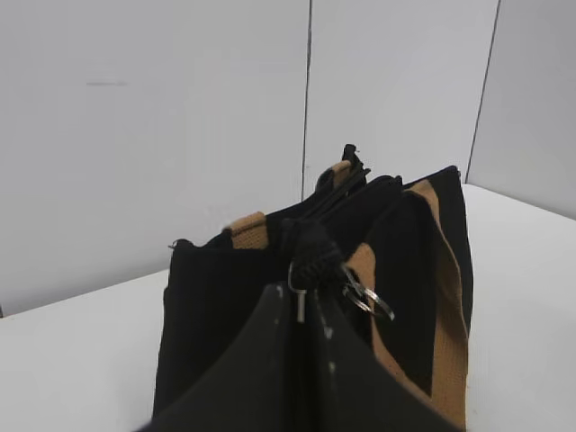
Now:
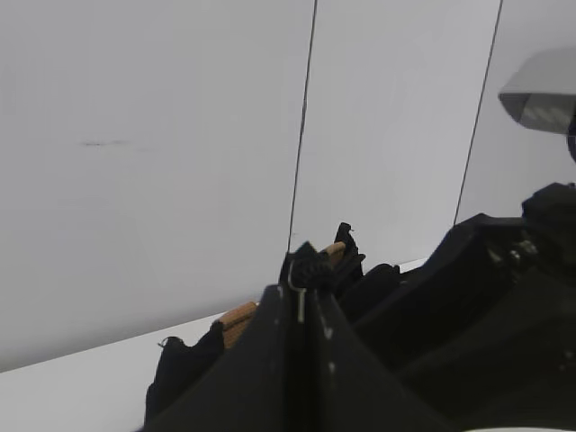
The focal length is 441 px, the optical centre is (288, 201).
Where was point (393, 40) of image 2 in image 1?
out of view
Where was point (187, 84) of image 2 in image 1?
[185, 16]
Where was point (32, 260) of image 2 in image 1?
[51, 201]
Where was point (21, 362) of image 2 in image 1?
[52, 298]
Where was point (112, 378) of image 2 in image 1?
[138, 308]
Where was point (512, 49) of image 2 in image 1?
out of view
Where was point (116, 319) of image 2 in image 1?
[138, 257]
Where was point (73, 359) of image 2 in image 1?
[100, 294]
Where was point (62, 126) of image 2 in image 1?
[64, 66]
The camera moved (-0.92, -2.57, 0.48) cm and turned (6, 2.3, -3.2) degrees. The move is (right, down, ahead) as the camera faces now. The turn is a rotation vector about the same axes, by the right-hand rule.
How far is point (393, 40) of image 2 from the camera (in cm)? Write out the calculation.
In image 1: out of view, so can't triangulate
Depth ≈ 64.3 cm
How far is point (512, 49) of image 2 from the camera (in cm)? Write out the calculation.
In image 1: out of view, so can't triangulate
Depth ≈ 76.4 cm
